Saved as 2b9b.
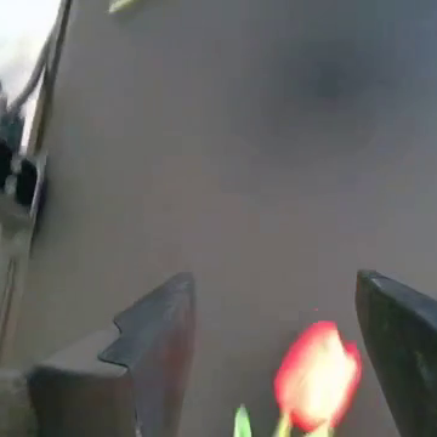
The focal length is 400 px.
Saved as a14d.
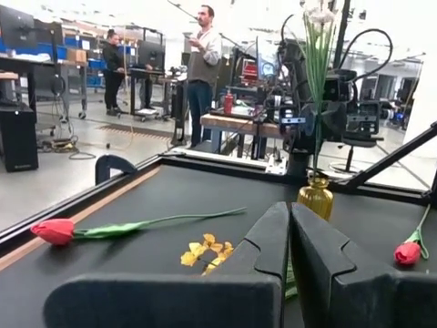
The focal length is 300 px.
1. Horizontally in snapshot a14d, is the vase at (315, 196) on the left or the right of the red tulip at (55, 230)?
right
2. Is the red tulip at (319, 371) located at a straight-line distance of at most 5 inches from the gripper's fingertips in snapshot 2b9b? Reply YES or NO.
YES
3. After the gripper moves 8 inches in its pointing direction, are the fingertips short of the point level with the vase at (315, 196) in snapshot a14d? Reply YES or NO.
YES
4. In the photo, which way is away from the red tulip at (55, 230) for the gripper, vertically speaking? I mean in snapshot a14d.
up
